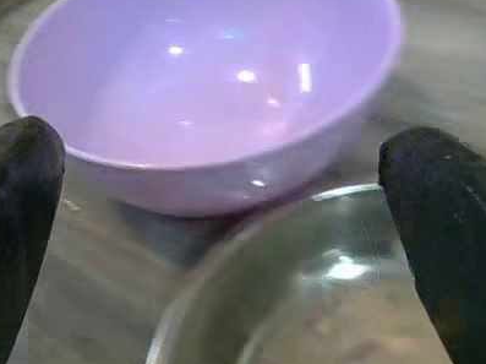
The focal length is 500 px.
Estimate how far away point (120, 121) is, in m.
0.219
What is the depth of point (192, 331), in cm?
13.9
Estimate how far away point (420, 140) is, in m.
0.090
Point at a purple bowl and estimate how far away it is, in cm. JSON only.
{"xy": [209, 74], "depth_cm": 23.2}
